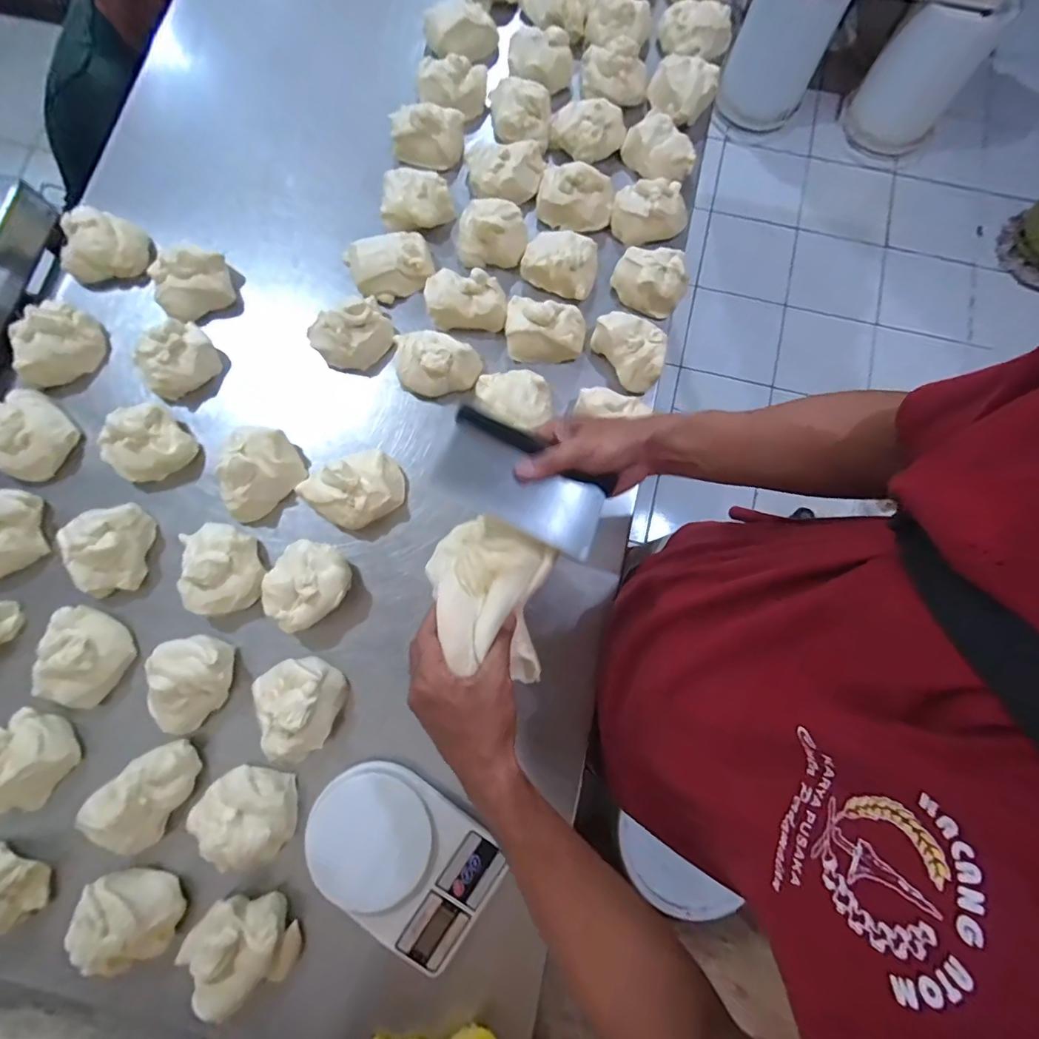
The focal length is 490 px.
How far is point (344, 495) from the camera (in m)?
0.587
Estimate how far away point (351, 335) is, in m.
0.628
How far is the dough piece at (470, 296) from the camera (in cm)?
66.2
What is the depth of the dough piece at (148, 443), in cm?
62.3
